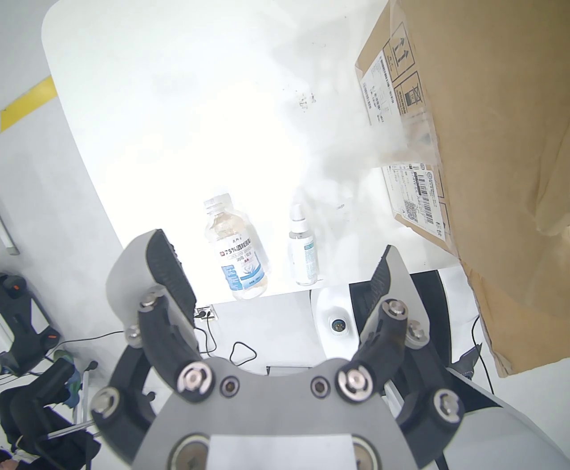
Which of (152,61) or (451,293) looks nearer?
(152,61)

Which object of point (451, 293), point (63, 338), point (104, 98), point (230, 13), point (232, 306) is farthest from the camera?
point (63, 338)

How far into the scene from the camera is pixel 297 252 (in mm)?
351

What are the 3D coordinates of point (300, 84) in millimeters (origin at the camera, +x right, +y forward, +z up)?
(33, 298, 220)

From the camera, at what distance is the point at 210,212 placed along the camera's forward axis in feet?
1.11

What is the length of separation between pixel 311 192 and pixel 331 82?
0.518 ft

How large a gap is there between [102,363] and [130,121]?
6.070 feet

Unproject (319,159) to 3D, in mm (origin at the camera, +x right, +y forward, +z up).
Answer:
(65, 330, 121)

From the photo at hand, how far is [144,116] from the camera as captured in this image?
0.33 meters

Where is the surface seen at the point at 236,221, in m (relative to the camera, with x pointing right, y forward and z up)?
(-0.067, 0.350, 0.025)

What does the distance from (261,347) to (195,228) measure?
109.6cm

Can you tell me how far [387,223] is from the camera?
354 mm

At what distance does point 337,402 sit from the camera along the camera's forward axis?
0.186 ft

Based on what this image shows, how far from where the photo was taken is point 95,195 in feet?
3.59

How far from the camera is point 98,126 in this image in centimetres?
34.5

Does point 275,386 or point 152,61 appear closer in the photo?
point 275,386

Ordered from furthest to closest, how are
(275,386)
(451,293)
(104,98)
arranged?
(451,293) > (104,98) > (275,386)

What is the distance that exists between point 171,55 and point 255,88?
0.14 metres

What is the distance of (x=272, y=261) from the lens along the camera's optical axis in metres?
0.40

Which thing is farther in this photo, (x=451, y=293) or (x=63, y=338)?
(x=63, y=338)

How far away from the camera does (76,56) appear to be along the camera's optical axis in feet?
1.01

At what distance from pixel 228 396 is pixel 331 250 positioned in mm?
343

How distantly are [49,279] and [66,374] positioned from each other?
628 millimetres
